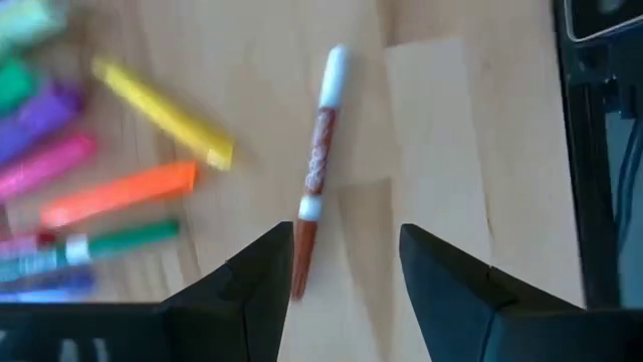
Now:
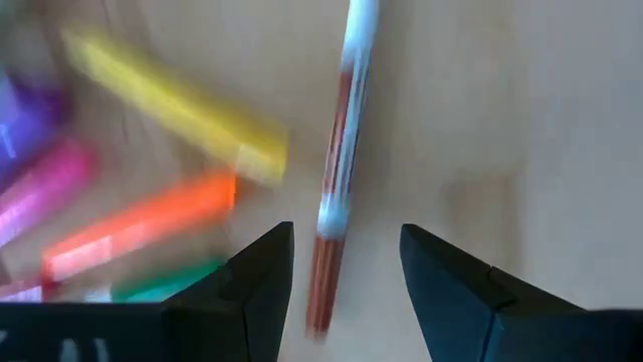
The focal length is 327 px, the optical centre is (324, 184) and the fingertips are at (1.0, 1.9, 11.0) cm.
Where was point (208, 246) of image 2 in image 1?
[169, 212]
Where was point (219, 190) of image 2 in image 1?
[183, 175]
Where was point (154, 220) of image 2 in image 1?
[132, 191]
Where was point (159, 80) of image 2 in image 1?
[155, 95]
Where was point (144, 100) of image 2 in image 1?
[141, 107]
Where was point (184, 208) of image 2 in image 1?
[156, 185]
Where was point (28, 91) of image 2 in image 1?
[62, 89]
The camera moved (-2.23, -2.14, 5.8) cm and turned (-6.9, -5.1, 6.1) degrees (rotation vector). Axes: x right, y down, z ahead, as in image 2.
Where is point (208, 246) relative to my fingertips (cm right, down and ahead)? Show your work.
Same point in image 1: (169, 212)
Lens distortion: small
With the camera's turn undone = (169, 212) rotated by (6.9, 5.1, -6.1) degrees = (206, 186)
Shift in y = 186 - 246 = -60 px
Pixels from centre = 186 - 184 = 2 px
Depth = (focal length · move down - pixels from centre · move ahead) / shift = (327 · (-2.14) - 2 · 5.8) / (-60) = (-699.78 - 11.6) / (-60) = -711.38 / (-60) = 11.9 cm
Right of the camera = (x - centre x) · depth / focal length = (208 - 324) · 11.9 / 327 = -4.2 cm
Down from the camera = (y - centre y) · depth / focal length = (246 - 184) · 11.9 / 327 = 2.3 cm
Offset = (right, down, depth) - fingertips = (-4.2, 2.3, 11.9) - (1.0, 1.9, 11.0) = (-5.2, 0.4, 0.9) cm
Would the fingertips close on that exact spot? no
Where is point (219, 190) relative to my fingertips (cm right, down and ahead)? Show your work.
Same point in image 1: (183, 175)
Lens distortion: small
With the camera's turn undone = (183, 175) rotated by (6.9, 5.1, -6.1) degrees = (213, 150)
Shift in y = 150 - 190 = -40 px
Pixels from centre = 150 - 184 = -34 px
Depth = (focal length · move down - pixels from centre · move ahead) / shift = (327 · (-2.14) - (-34) · 5.8) / (-40) = (-699.78 - (-197.2)) / (-40) = -502.58 / (-40) = 12.6 cm
Right of the camera = (x - centre x) · depth / focal length = (219 - 324) · 12.6 / 327 = -4.0 cm
Down from the camera = (y - centre y) · depth / focal length = (190 - 184) · 12.6 / 327 = 0.2 cm
Offset = (right, down, depth) - fingertips = (-4.0, 0.2, 12.6) - (1.0, 1.9, 11.0) = (-5.0, -1.7, 1.6) cm
Would the fingertips close on that exact spot? no
